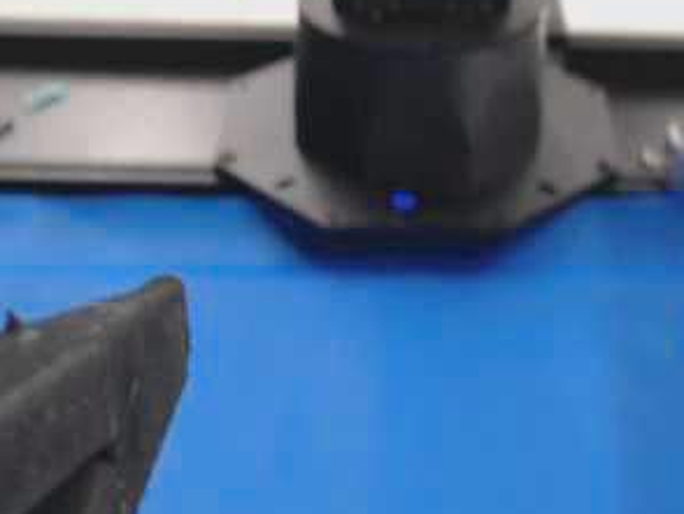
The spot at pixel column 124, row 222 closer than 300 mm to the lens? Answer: no
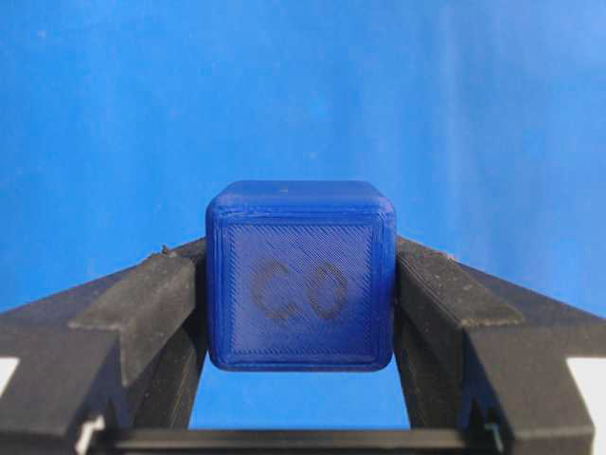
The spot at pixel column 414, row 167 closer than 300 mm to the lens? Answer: no
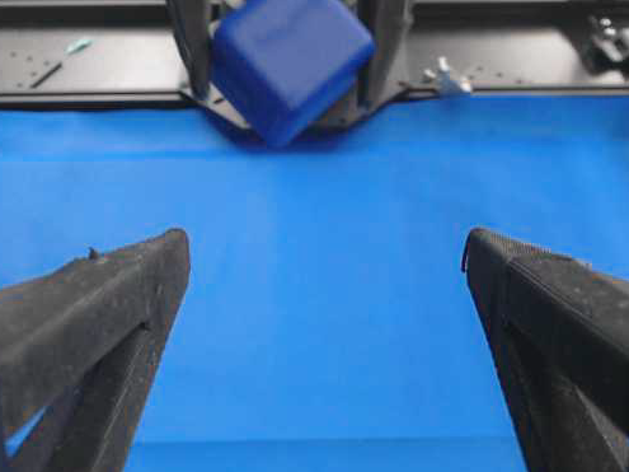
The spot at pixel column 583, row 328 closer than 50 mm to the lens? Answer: no
